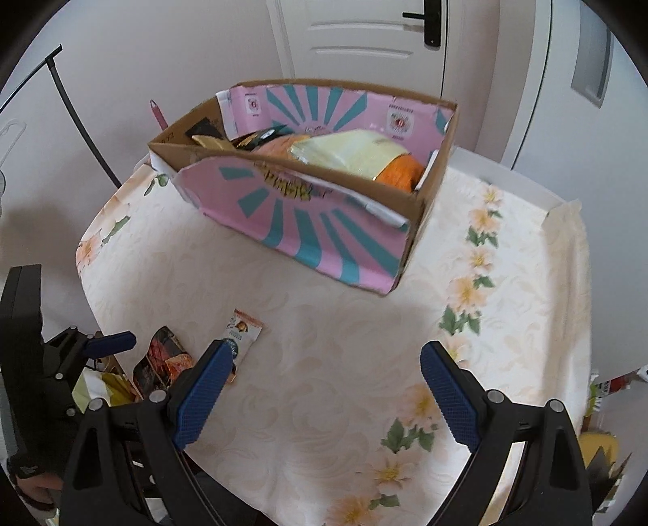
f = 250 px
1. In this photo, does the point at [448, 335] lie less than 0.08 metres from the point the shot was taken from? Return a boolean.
False
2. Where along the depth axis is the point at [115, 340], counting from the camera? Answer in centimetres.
Around 15.8 centimetres.
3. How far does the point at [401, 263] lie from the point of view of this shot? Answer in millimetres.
Around 157 millimetres.
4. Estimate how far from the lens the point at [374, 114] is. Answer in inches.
Around 8.8 inches.
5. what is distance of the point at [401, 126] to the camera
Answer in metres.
Around 0.222 metres.
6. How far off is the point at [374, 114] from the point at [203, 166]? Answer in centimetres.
Around 18.3 centimetres.
